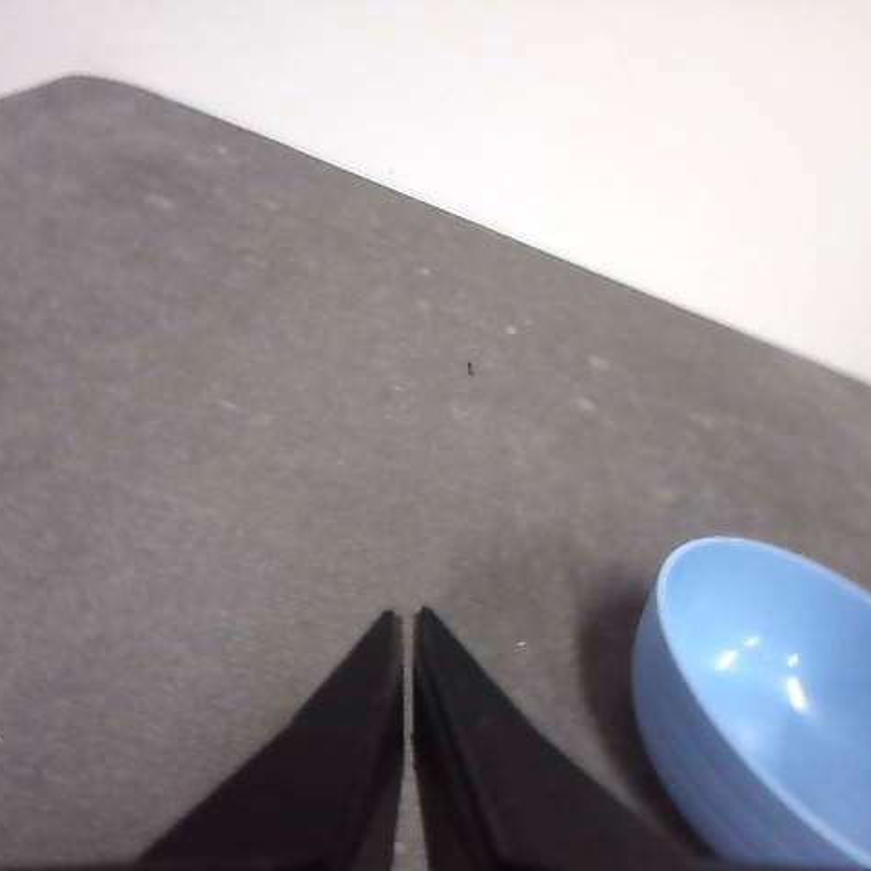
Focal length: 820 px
- Tell me how the hand must move, in its own frame, to be at the blue bowl at 804,710. (Unit: inches)
- right: 5.9 inches / down: 5.4 inches / forward: 6.0 inches
